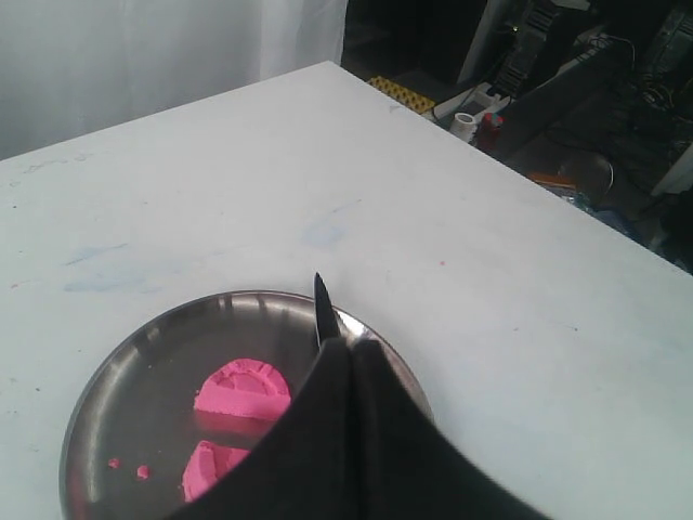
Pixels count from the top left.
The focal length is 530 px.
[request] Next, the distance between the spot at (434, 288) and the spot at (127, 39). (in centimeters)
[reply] 48.8
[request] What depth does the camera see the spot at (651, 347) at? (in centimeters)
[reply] 55.6
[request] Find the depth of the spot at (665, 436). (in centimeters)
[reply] 47.5
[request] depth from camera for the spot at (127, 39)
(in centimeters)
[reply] 67.4
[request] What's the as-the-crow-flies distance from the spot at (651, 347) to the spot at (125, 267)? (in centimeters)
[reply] 53.1
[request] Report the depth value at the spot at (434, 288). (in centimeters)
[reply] 55.9
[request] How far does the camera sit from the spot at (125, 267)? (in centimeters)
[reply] 50.1
